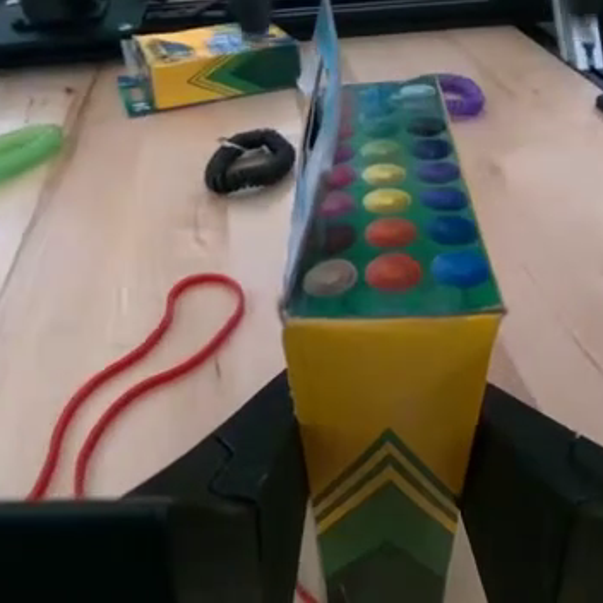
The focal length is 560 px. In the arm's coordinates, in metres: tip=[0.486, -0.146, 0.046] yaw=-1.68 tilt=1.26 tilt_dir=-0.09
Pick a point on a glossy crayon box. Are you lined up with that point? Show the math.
Glossy crayon box: at (394, 310)
Going straight down, the gripper lands at: (379, 396)
Offset right in the image ≈ 0.001 m
Offset up in the image ≈ -0.023 m (measured in the arm's xy plane; from this camera angle, the point appears above the landing spot)
Image right, in the arm's axes = (cos(yaw), sin(yaw)) = (cos(-1.68), sin(-1.68)) = (-0.109, -0.994)
Image up, in the arm's axes = (-sin(yaw), cos(yaw)) = (0.994, -0.109)
Move = offset right × image right + offset up × image up = 0.001 × (-0.109, -0.994) + (-0.023) × (0.994, -0.109) = (-0.023, 0.002) m
New position = tip + move = (0.486, -0.146) + (-0.023, 0.002) = (0.463, -0.144) m
Length of the move = √((-0.023)² + 0.002²) = 0.023 m
Lined up (within 0.02 m)? 0.023 ≥ 0.02, so no
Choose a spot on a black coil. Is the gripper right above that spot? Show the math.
Black coil: at (226, 180)
Going straight down, the gripper lands at: (379, 396)
Offset right in the image ≈ -0.061 m
Offset up in the image ≈ 0.174 m
Image right, in the arm's axes = (cos(yaw), sin(yaw)) = (cos(-1.68), sin(-1.68)) = (-0.109, -0.994)
Image up, in the arm's axes = (-sin(yaw), cos(yaw)) = (0.994, -0.109)
Move = offset right × image right + offset up × image up = -0.061 × (-0.109, -0.994) + 0.174 × (0.994, -0.109) = (0.180, 0.042) m
New position = tip + move = (0.486, -0.146) + (0.180, 0.042) = (0.666, -0.104) m
Length of the move = √(0.180² + 0.042²) = 0.185 m
Lined up (within 0.02 m)? 0.185 ≥ 0.02, so no
